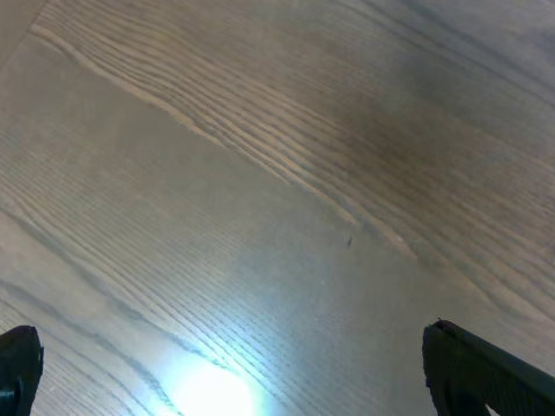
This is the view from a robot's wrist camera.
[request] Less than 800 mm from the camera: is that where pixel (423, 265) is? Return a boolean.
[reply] True
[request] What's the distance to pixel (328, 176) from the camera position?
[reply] Approx. 38.2 cm
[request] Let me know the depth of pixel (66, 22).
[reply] Approx. 42.5 cm
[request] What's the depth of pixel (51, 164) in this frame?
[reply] Approx. 39.8 cm
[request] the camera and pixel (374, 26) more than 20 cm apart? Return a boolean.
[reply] True
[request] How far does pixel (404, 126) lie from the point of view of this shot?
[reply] Approx. 38.6 cm
